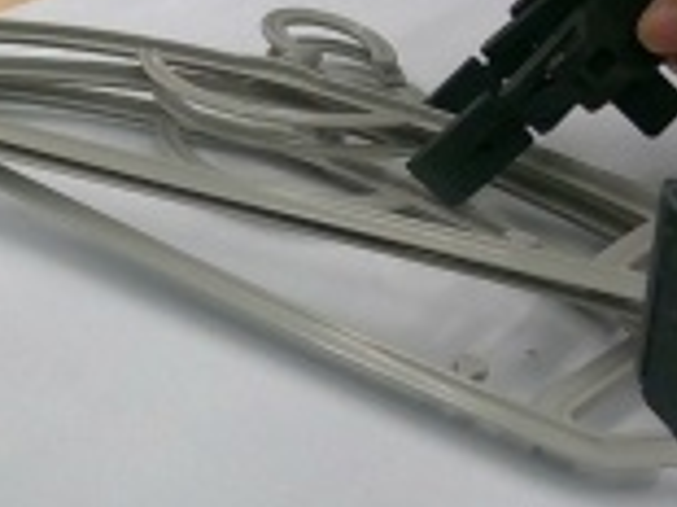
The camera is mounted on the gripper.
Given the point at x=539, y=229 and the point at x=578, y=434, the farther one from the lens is the point at x=539, y=229.
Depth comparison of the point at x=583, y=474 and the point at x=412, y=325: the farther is the point at x=412, y=325.
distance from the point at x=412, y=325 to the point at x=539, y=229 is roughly 7.5 cm
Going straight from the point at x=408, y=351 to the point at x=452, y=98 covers 12.5 cm.
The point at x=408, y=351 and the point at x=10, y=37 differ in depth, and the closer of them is the point at x=408, y=351.
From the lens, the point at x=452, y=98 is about 37.3 cm away.
